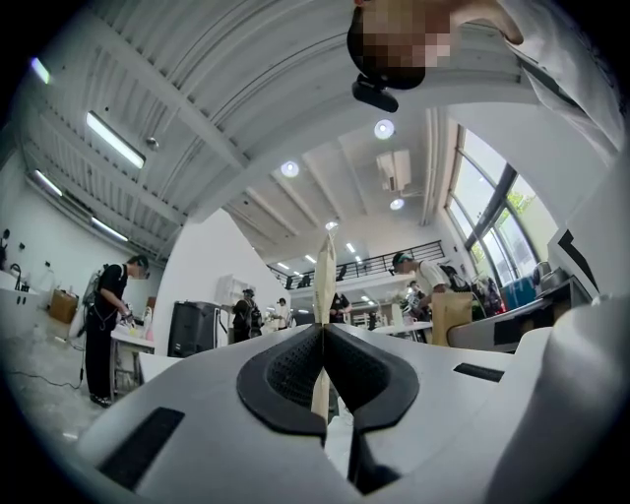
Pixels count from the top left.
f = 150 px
| closest to lens, the spot at pixel column 409, row 215 or the spot at pixel column 305, row 133 | The spot at pixel column 305, row 133. |
| the spot at pixel column 203, row 343 distance from lens | 4.5 ft. |
| the spot at pixel column 420, row 217-the spot at pixel column 196, row 243 closer to camera | The spot at pixel column 196, row 243. |
| depth difference (the spot at pixel column 441, row 208 farther than the spot at pixel column 186, row 299) | 8.8 ft. |
